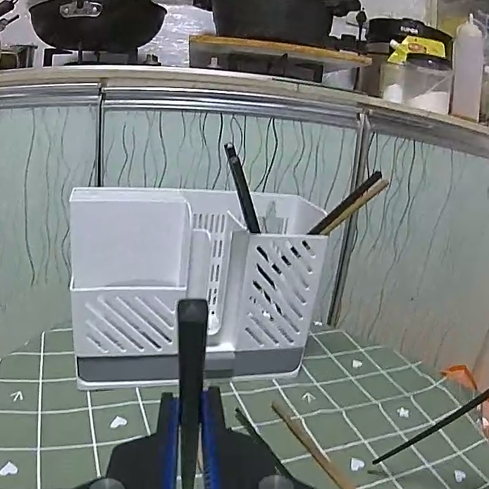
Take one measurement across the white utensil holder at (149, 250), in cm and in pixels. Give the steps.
Actual size ≈ 23.9 cm
Edge pixels: (70, 288), (318, 286)
Size in pixels = √((318 − 70)² + (288 − 286)²) = 248 px
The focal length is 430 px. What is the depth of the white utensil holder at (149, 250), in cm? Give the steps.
Depth = focal length × actual size / size in pixels = 430 × 23.9 / 248 = 41.4 cm
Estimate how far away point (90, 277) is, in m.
0.39
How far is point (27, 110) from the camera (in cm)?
65.7
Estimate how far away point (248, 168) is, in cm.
71.1
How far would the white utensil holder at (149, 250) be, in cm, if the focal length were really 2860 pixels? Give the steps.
Depth = focal length × actual size / size in pixels = 2860 × 23.9 / 248 = 275.6 cm
